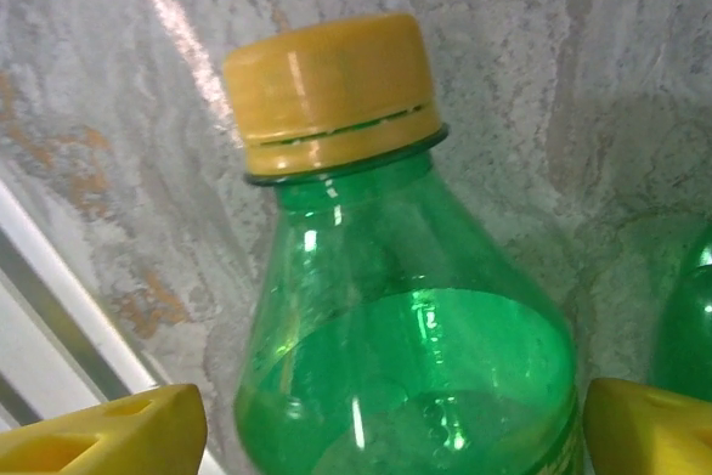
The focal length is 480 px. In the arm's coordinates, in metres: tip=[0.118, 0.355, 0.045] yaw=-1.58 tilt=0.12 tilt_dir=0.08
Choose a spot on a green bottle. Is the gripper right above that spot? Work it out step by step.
Green bottle: at (406, 388)
Spot straight below the gripper: (395, 404)
Error right in the picture ≈ 0.003 m
Error up in the picture ≈ 0.018 m
Picture right, in the arm's axes = (cos(yaw), sin(yaw)) = (cos(-1.58), sin(-1.58)) = (-0.009, -1.000)
Picture up, in the arm's axes = (-sin(yaw), cos(yaw)) = (1.000, -0.009)
Move = error right × picture right + error up × picture up = 0.003 × (-0.009, -1.000) + 0.018 × (1.000, -0.009) = (0.018, -0.003) m
Goal = tip + move = (0.118, 0.355) + (0.018, -0.003) = (0.136, 0.352) m
Distance to move = √(0.018² + (-0.003)²) = 0.018 m
Lined up (within 0.02 m)? 0.018 < 0.02, so yes
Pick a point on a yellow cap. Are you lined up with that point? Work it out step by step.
Yellow cap: at (331, 94)
Spot straight below the gripper: (395, 404)
Error right in the picture ≈ -0.009 m
Error up in the picture ≈ 0.060 m
Picture right, in the arm's axes = (cos(yaw), sin(yaw)) = (cos(-1.58), sin(-1.58)) = (-0.009, -1.000)
Picture up, in the arm's axes = (-sin(yaw), cos(yaw)) = (1.000, -0.009)
Move = error right × picture right + error up × picture up = -0.009 × (-0.009, -1.000) + 0.060 × (1.000, -0.009) = (0.060, 0.008) m
Goal = tip + move = (0.118, 0.355) + (0.060, 0.008) = (0.178, 0.363) m
Distance to move = √(0.060² + 0.008²) = 0.061 m
Lined up (within 0.02 m)? 0.061 ≥ 0.02, so no
